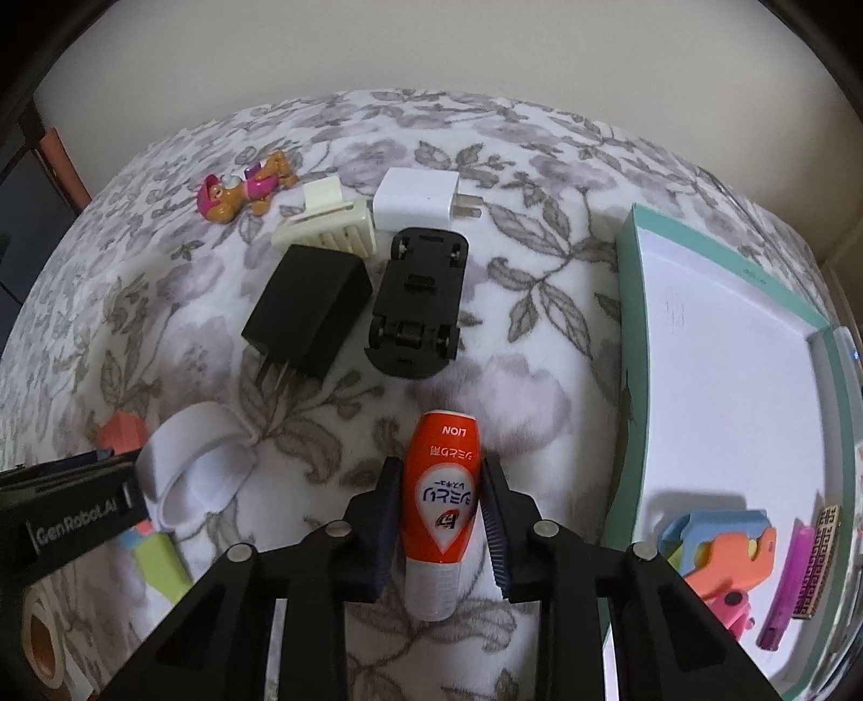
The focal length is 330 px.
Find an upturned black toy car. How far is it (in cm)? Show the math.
Pixel: (418, 302)
Edges: (376, 295), (458, 311)
Span in the image = sqrt((458 - 376)**2 + (311 - 295)**2) = 84 px
Physical span ~ 3.4 cm
Distance from the camera = focal length * physical span / span in the image = 330 * 3.4 / 84 = 13.4 cm
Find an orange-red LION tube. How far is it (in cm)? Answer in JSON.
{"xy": [441, 502], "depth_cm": 10.1}
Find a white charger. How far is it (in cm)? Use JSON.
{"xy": [418, 207], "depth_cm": 15.4}
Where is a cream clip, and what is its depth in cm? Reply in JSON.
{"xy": [332, 222], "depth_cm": 14.2}
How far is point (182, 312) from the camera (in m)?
0.16
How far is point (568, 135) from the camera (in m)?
0.23
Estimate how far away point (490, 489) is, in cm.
9.7
